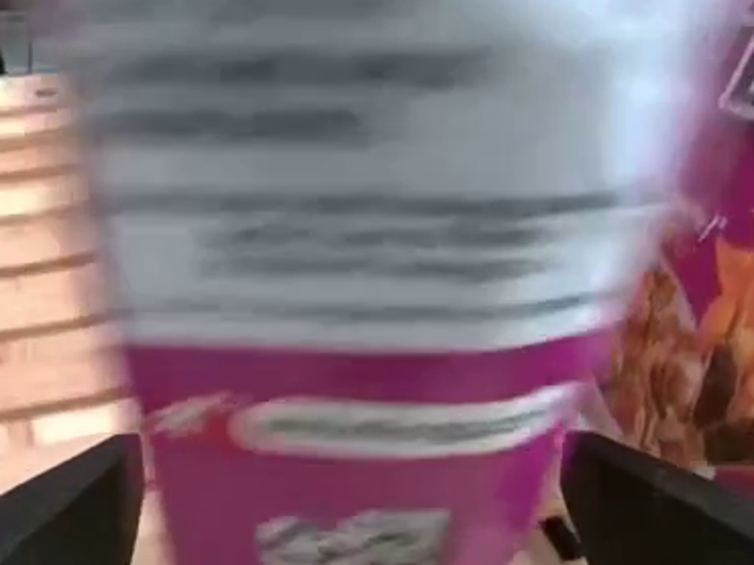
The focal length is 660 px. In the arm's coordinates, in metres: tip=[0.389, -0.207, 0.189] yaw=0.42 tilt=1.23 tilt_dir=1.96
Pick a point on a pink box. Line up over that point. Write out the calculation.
Pink box: pixel (347, 488)
Spot straight below the gripper: (342, 542)
Gap right in the picture ≈ -0.007 m
Gap up in the picture ≈ -0.028 m, after correcting for the viewing angle (in raw pixels, the point is above the landing spot)
Picture right, in the arm's axes = (cos(yaw), sin(yaw)) = (cos(0.42), sin(0.42)) = (0.913, 0.408)
Picture up, in the arm's axes = (-sin(yaw), cos(yaw)) = (-0.408, 0.913)
Move = gap right * picture right + gap up * picture up = -0.007 * (0.913, 0.408) + (-0.028) * (-0.408, 0.913) = (0.005, -0.028) m
Target = tip + move = (0.389, -0.207) + (0.005, -0.028) = (0.394, -0.235) m
Length of the move = sqrt(0.005^2 + (-0.028)^2) = 0.028 m
Lined up before the move (within 0.02 m)? 0.028 >= 0.02, so no
